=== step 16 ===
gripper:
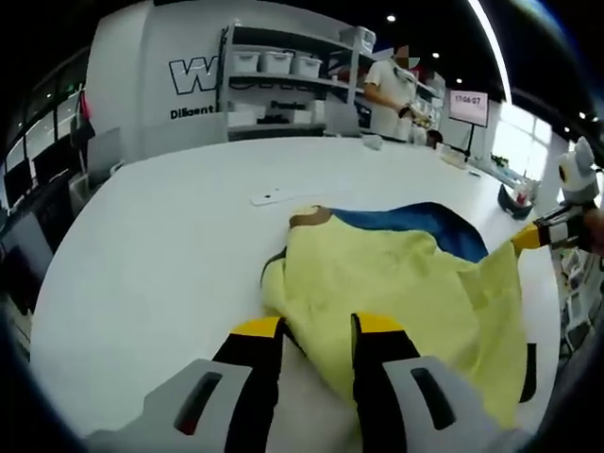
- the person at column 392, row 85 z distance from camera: 45.0 inches
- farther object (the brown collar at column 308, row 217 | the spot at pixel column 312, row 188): The spot at pixel column 312, row 188
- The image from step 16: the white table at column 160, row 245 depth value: 8.5 inches
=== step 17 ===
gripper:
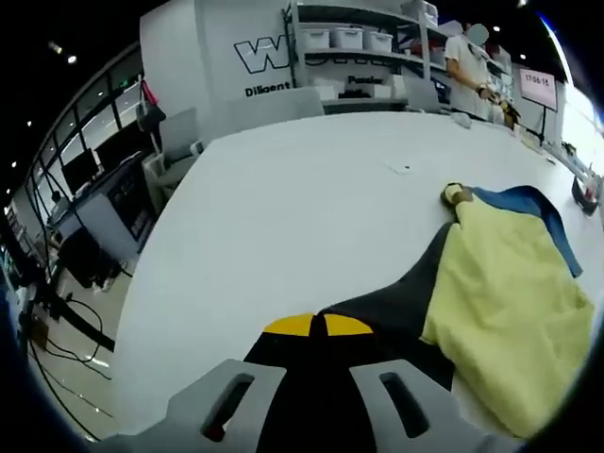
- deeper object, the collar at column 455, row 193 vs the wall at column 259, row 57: The wall
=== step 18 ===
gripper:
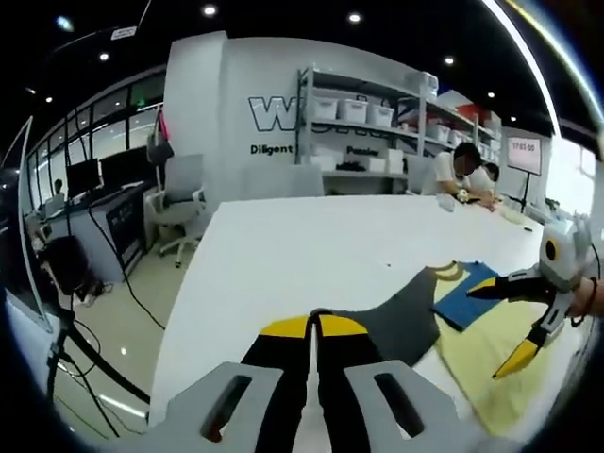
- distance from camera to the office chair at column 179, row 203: 71.6 inches
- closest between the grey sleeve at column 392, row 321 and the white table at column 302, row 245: The grey sleeve
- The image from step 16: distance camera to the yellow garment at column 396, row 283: 7.4 inches
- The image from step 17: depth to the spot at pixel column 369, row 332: 3.1 inches
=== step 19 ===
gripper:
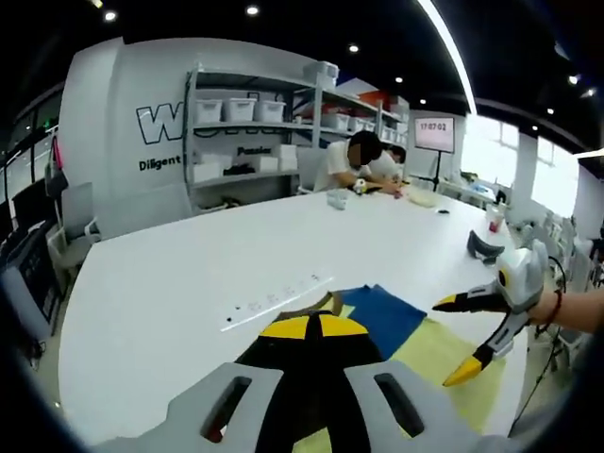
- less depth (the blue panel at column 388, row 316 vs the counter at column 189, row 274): The blue panel
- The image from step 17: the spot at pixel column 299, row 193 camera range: 11.8 inches
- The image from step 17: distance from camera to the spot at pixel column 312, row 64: 72.7 inches
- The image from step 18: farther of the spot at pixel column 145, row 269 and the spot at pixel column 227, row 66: The spot at pixel column 227, row 66
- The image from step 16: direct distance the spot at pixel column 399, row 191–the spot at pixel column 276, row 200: 11.6 inches
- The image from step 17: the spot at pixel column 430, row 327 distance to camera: 4.3 inches
